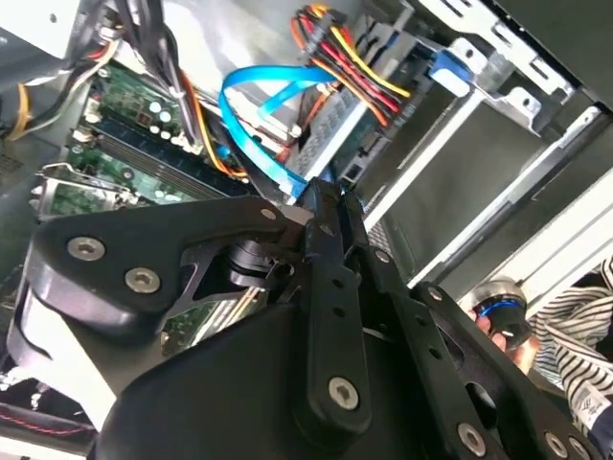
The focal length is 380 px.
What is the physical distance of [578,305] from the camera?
72.6 cm

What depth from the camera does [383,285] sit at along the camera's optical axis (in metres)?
0.110

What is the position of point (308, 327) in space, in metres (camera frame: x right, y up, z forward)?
(0.001, -0.019, 0.075)

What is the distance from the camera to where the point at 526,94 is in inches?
6.38

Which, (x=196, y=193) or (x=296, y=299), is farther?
(x=196, y=193)

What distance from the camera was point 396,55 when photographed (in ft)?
0.550

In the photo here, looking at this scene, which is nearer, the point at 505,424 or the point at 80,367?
the point at 80,367

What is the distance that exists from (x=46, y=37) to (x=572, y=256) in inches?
19.56

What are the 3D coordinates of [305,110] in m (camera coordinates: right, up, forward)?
(0.000, 0.079, 0.257)

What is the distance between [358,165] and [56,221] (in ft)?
0.453

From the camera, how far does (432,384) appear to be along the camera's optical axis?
73 millimetres

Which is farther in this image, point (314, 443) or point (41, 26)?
point (41, 26)

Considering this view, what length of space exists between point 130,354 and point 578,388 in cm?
80.7

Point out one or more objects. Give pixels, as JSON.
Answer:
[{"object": "blue flat cable", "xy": [233, 122]}]

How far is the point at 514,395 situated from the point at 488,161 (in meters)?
0.168

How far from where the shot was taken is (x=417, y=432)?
0.070 m

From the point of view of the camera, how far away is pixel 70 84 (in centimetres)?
28.4

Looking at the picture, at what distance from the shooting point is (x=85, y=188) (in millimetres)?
316
